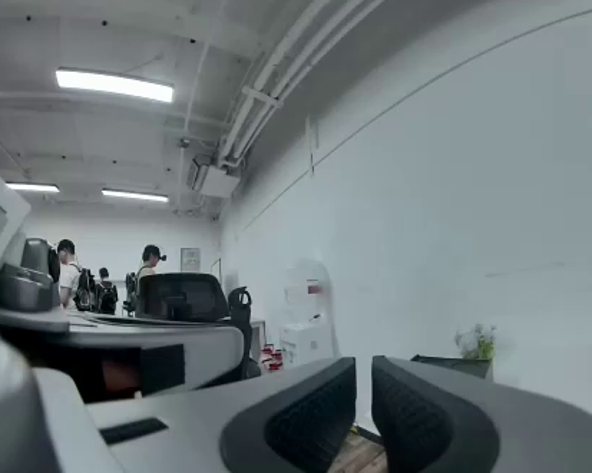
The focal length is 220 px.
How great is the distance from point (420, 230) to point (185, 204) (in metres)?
4.922

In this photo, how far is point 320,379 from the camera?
7.9cm

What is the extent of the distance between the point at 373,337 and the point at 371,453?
2.582ft

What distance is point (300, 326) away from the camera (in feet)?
4.552

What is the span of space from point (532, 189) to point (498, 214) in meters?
0.163

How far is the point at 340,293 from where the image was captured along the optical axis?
1.384 m

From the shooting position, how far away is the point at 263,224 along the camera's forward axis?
2747mm

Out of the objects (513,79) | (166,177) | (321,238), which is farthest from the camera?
(166,177)

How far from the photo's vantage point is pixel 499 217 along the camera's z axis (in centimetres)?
57.9

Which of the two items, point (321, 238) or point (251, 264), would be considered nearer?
point (321, 238)

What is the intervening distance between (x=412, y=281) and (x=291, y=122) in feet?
6.995

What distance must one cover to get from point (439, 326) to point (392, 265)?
39.0 cm

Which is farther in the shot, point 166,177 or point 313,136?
point 166,177

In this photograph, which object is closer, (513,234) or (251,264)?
(513,234)

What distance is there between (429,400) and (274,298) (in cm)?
240.2

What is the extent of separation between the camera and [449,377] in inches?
2.44

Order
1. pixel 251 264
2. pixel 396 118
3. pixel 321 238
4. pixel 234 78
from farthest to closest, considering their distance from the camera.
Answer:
pixel 251 264, pixel 234 78, pixel 321 238, pixel 396 118

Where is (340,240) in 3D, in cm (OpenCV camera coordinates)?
(29.2, 2.2, 142.3)

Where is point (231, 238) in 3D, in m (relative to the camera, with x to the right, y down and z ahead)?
(-1.201, 0.032, 4.149)

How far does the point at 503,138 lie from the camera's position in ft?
1.857

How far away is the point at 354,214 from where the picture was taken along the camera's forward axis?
4.319 feet

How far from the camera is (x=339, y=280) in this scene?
1.409 m

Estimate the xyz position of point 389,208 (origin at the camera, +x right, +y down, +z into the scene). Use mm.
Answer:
(489, -158, 1078)
